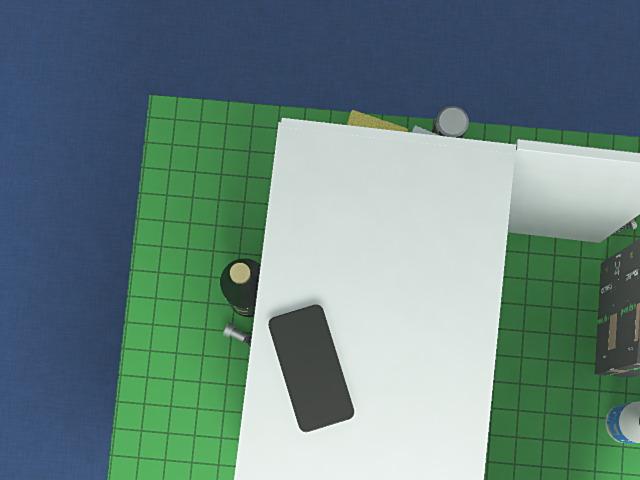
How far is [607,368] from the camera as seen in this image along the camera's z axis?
7.154ft

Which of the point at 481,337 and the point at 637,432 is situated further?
the point at 637,432

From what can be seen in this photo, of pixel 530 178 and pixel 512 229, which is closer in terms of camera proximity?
pixel 530 178

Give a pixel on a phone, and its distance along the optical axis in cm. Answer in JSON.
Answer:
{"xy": [311, 368], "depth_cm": 165.9}

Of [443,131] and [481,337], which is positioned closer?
[481,337]

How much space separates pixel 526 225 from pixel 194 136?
0.594 m

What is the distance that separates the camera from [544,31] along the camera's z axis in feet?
10.104

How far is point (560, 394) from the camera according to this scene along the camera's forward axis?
89.60 inches

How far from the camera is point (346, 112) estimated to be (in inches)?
92.49

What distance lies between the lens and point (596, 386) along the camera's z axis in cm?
227.8

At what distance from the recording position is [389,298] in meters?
1.681

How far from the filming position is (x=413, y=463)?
165.0 centimetres

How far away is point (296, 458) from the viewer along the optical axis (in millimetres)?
1651

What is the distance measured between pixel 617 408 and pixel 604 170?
1.955ft

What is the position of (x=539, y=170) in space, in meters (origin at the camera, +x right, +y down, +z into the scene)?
(0.297, -0.094, 1.815)

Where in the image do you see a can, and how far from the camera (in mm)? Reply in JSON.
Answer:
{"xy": [451, 122], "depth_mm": 2210}

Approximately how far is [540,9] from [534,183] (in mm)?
1286

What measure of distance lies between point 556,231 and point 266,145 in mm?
520

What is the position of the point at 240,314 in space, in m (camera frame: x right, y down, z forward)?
(-0.135, 0.126, 2.273)
